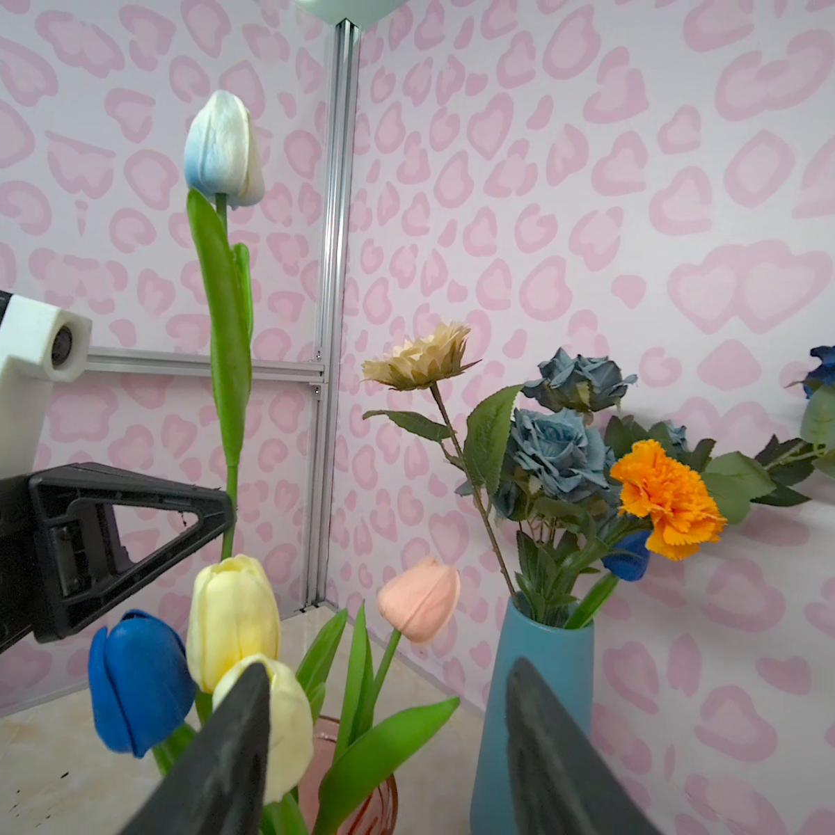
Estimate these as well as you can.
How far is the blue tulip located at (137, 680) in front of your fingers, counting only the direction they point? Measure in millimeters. Estimated 46 millimeters.
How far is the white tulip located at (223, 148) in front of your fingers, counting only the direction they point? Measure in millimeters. Estimated 162 millimeters.
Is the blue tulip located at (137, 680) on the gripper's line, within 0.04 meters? no
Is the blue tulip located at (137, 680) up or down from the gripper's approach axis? For pointing at the blue tulip located at (137, 680), the required vertical shift in the tool frame is down.
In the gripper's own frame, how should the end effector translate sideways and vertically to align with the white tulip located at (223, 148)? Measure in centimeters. To line the gripper up with the white tulip located at (223, 148) in its own frame, it should move 6.5 centimeters to the left and 9.5 centimeters up.
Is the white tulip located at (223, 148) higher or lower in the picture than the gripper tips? In the picture, the white tulip located at (223, 148) appears higher than the gripper tips.
